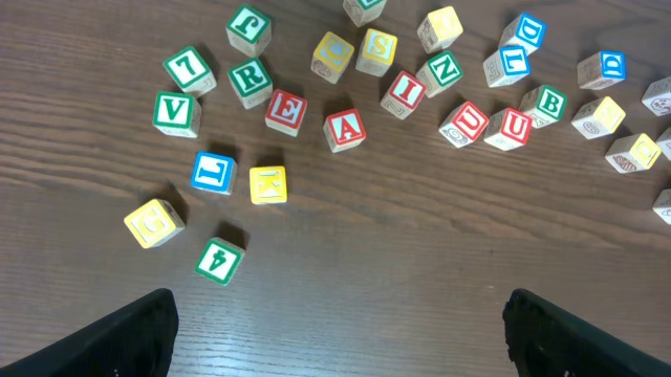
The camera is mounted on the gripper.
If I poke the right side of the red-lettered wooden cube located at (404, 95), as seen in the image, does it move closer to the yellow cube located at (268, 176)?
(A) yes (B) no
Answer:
(A)
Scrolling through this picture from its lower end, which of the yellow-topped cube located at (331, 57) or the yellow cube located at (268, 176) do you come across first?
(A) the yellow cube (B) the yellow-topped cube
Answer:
(A)
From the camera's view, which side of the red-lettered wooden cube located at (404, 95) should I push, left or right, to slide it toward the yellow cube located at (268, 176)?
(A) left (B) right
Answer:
(B)
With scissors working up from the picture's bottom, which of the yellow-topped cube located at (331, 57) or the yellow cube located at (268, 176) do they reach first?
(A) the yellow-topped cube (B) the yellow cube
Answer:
(B)
